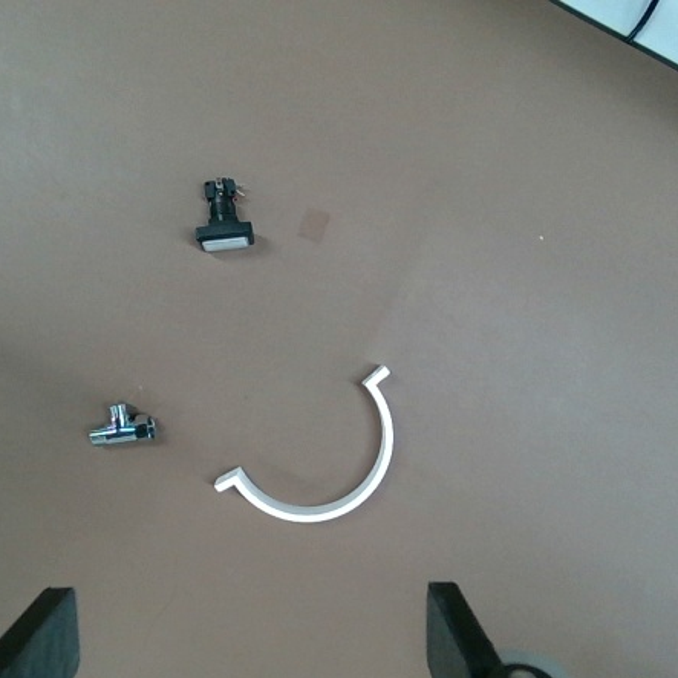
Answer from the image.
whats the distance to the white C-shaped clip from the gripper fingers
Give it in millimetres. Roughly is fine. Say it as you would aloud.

Four hundred seven millimetres.

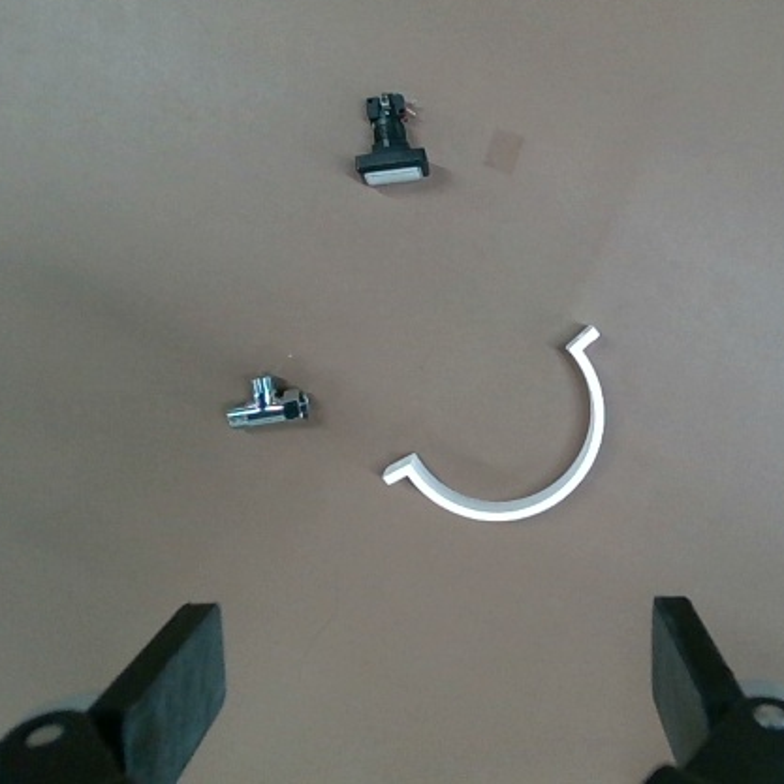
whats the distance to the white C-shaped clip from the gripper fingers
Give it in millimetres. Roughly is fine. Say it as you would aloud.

Three hundred eighty-nine millimetres.

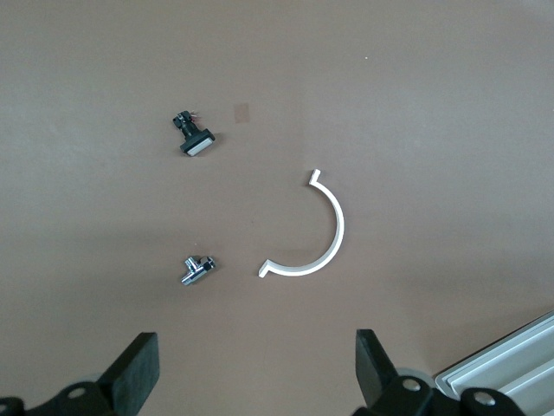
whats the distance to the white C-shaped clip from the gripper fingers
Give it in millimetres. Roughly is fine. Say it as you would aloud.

Three hundred eighty millimetres.

